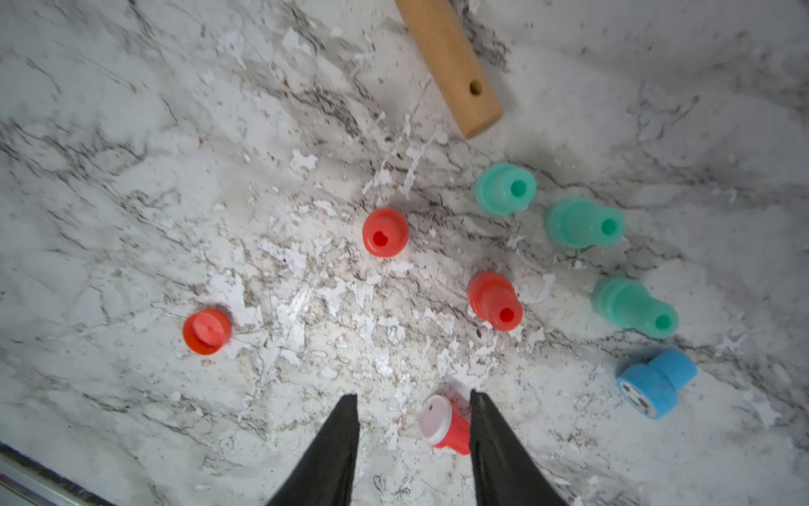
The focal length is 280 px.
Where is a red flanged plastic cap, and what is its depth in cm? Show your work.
Location: (206, 329)
Edges: (186, 342), (228, 321)
Size in pixels = √((228 - 186)² + (342 - 321)²) = 47 px
Real size ≈ 3.0 cm
Depth = focal length × real size / size in pixels = 280 × 3.0 / 47 = 17.9 cm
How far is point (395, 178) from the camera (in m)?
0.17
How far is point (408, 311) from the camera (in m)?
0.18
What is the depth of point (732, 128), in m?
0.16
